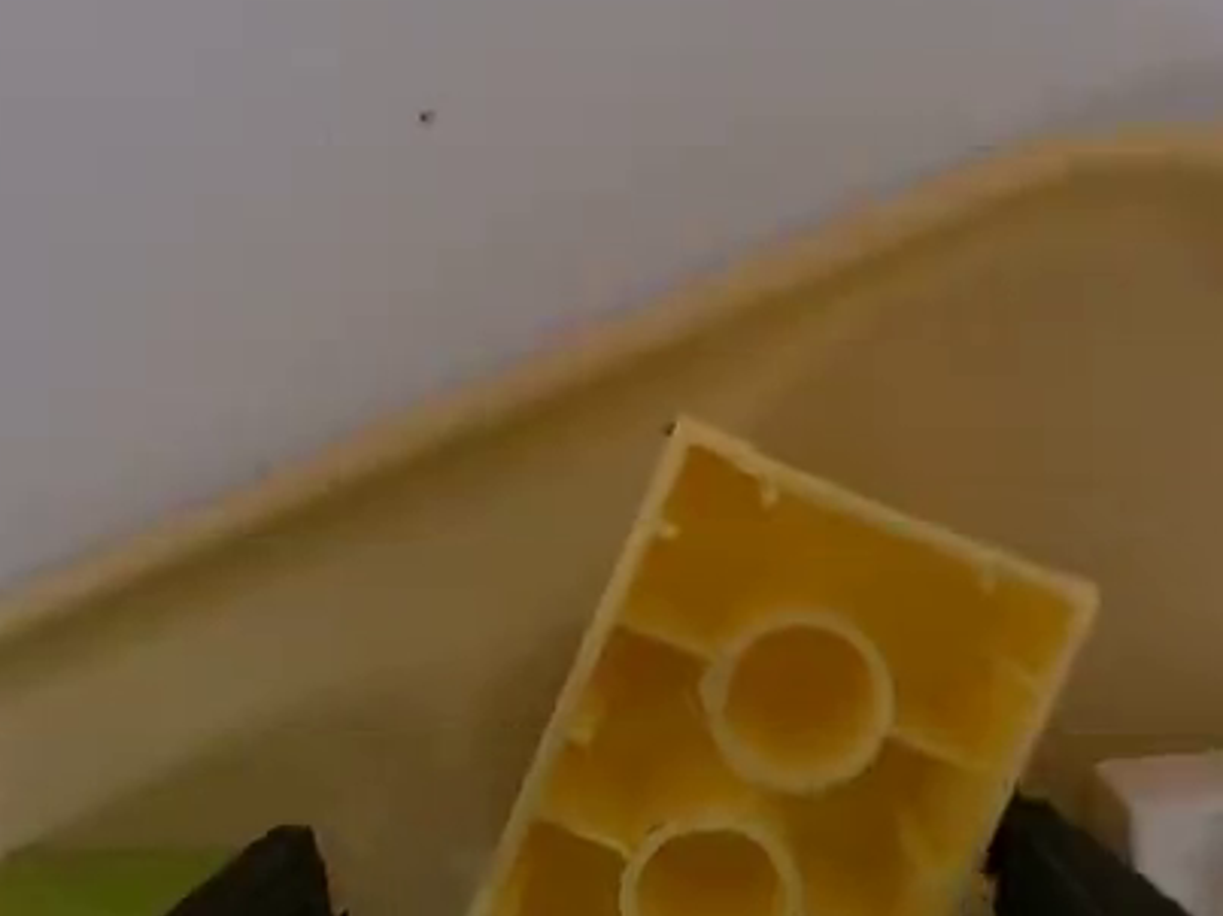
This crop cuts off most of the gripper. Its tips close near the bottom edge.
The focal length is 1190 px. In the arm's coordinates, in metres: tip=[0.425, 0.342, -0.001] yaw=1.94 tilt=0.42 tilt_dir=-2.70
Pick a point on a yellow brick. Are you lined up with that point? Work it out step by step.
Yellow brick: at (772, 784)
Going straight down, the gripper lands at: (663, 878)
Offset right in the image ≈ 0.007 m
Offset up in the image ≈ 0.013 m
Image right, in the arm's axes = (cos(yaw), sin(yaw)) = (cos(1.94), sin(1.94)) = (-0.361, 0.933)
Image up, in the arm's axes = (-sin(yaw), cos(yaw)) = (-0.933, -0.361)
Move = offset right · image right + offset up · image up = 0.007 · (-0.361, 0.933) + 0.013 · (-0.933, -0.361) = (-0.015, 0.002) m
Goal = tip + move = (0.425, 0.342) + (-0.015, 0.002) = (0.410, 0.344) m
Distance to move = √((-0.015)² + 0.002²) = 0.015 m
Lined up (within 0.02 m)? 0.015 < 0.02, so yes
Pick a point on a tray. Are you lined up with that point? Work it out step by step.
Tray: at (1178, 165)
Going straight down, the gripper lands at: (663, 878)
Offset right in the image ≈ 0.044 m
Offset up in the image ≈ 0.058 m
Image right, in the arm's axes = (cos(yaw), sin(yaw)) = (cos(1.94), sin(1.94)) = (-0.361, 0.933)
Image up, in the arm's axes = (-sin(yaw), cos(yaw)) = (-0.933, -0.361)
Move = offset right · image right + offset up · image up = 0.044 · (-0.361, 0.933) + 0.058 · (-0.933, -0.361) = (-0.070, 0.020) m
Goal = tip + move = (0.425, 0.342) + (-0.070, 0.020) = (0.355, 0.362) m
Distance to move = √((-0.070)² + 0.020²) = 0.073 m
Lined up (within 0.02 m)? 0.073 ≥ 0.02, so no
